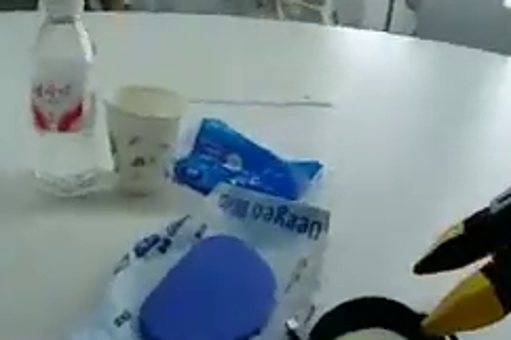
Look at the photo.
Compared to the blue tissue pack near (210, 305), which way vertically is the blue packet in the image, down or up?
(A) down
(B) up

B

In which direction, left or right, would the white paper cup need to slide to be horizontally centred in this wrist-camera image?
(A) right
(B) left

A

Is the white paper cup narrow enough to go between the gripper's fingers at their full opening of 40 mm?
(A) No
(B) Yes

A

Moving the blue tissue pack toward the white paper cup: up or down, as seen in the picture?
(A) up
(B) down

A

